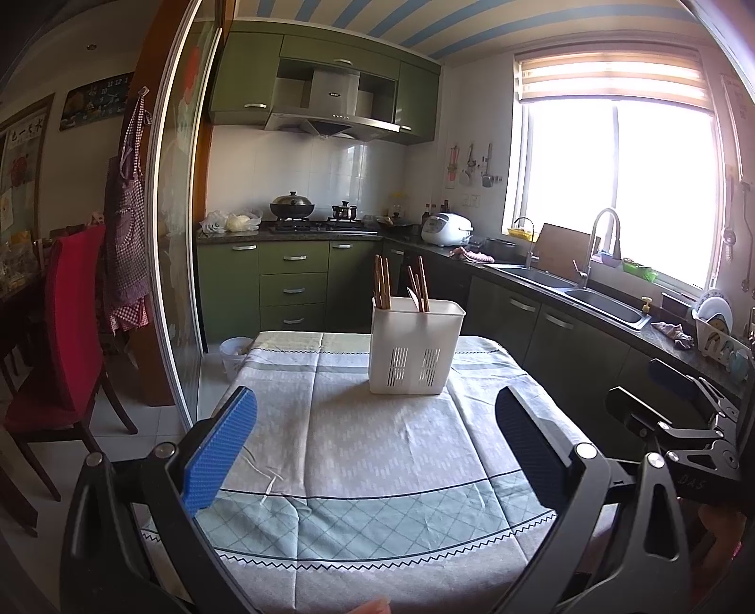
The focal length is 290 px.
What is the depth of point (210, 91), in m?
1.250
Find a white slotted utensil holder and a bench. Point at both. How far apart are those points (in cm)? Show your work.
White slotted utensil holder: at (415, 350), depth ≈ 45.0 cm
Bench: at (378, 473), depth ≈ 32.3 cm
Gap in the image plane ≈ 15.3 cm
Depth gap = 45.0 − 32.3 = 12.7 cm
Straight-line distance = √(gap in the image plane² + depth gap²) = √(15.3² + 12.7²) = 19.9 cm
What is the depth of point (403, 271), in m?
1.816
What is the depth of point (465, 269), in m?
1.331
